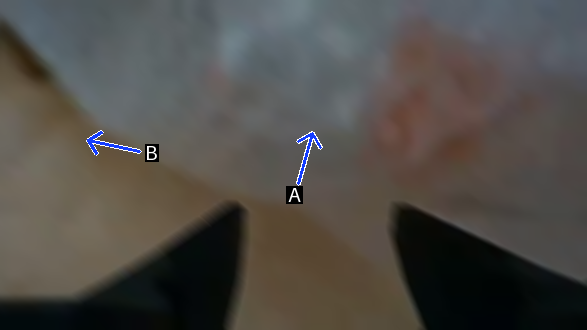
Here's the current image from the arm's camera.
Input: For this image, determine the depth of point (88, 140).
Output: 18.9 cm.
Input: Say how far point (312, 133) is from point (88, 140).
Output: 11.7 cm.
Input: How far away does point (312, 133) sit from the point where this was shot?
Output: 19.6 cm.
